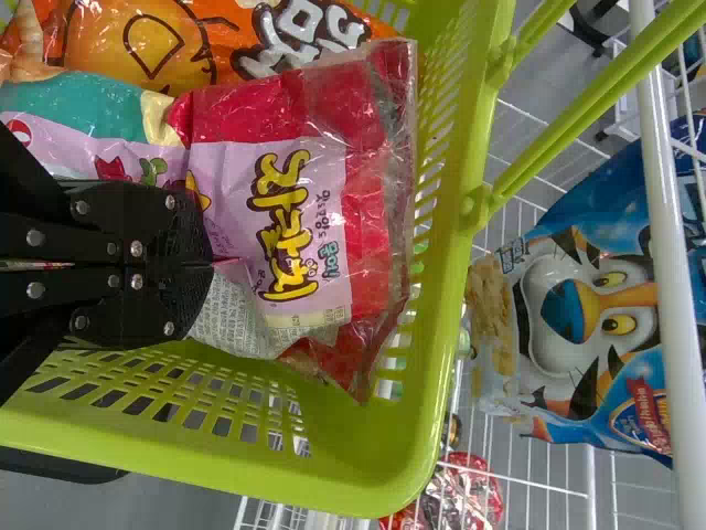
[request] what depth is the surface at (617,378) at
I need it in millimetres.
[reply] Around 326mm.
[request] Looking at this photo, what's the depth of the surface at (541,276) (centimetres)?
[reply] Around 39.1cm.
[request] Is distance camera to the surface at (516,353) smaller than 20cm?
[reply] No.
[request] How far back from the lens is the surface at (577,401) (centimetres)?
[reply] Around 34.2cm.
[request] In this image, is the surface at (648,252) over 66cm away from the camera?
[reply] No.
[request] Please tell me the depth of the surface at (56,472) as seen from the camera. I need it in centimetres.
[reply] Around 55.7cm.
